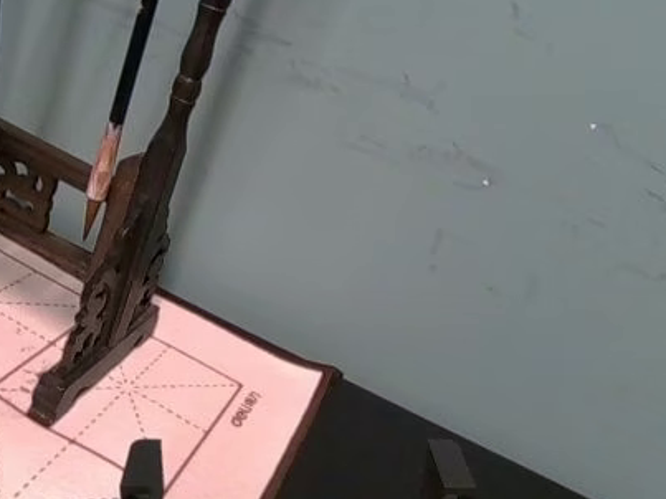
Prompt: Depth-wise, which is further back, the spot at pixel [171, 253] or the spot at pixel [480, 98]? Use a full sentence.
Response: Of the spot at pixel [171, 253] and the spot at pixel [480, 98], the one farther from the camera is the spot at pixel [171, 253].

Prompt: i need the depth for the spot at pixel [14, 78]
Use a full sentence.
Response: From the viewpoint of this photo, the spot at pixel [14, 78] is 0.409 metres away.

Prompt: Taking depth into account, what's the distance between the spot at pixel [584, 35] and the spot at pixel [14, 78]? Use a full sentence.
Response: From the spot at pixel [584, 35] to the spot at pixel [14, 78] it is 0.343 metres.

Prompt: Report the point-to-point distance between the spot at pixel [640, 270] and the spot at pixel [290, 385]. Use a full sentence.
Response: The distance of the spot at pixel [640, 270] from the spot at pixel [290, 385] is about 0.207 metres.

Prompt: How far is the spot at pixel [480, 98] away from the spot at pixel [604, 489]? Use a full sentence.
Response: The spot at pixel [480, 98] and the spot at pixel [604, 489] sit about 0.252 metres from each other.

